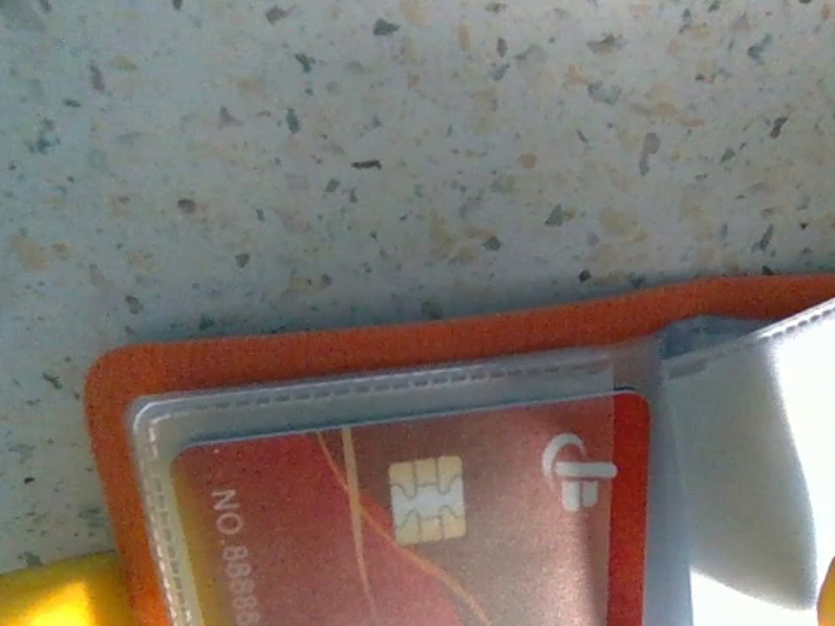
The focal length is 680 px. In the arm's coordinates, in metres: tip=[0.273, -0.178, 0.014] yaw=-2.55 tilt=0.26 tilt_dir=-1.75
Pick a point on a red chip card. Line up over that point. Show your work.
Red chip card: at (415, 574)
Going straight down, the gripper lands at: (484, 587)
Gap right in the image ≈ -0.009 m
Gap up in the image ≈ 0.008 m
Image right, in the arm's axes = (cos(yaw), sin(yaw)) = (cos(-2.55), sin(-2.55)) = (-0.830, -0.558)
Image up, in the arm's axes = (-sin(yaw), cos(yaw)) = (0.558, -0.830)
Move = gap right · image right + gap up · image up = -0.009 · (-0.830, -0.558) + 0.008 · (0.558, -0.830) = (0.012, -0.002) m
Target = tip + move = (0.273, -0.178) + (0.012, -0.002) = (0.285, -0.180) m
Distance to move = √(0.012² + (-0.002)²) = 0.012 m
Already lined up (within 0.02 m)? 0.012 < 0.02, so yes
